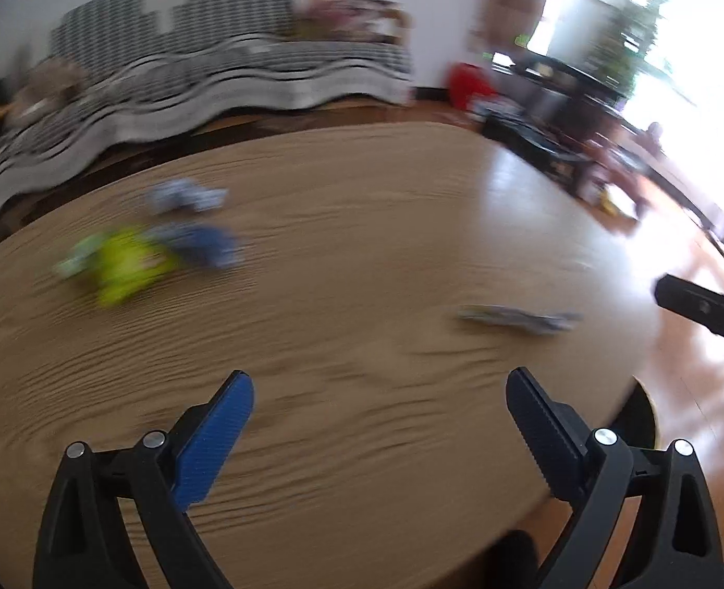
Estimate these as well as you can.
farther from viewpoint the blue-and-white wrapper at pixel (x=204, y=247) vs the round wooden table at pixel (x=376, y=195) ... The round wooden table.
distance the striped cover at pixel (x=193, y=80) to the round wooden table at pixel (x=376, y=195) ... 0.819 m.
more distant: the yellow-green wrapper at pixel (x=120, y=268) or the striped cover at pixel (x=193, y=80) ... The striped cover.
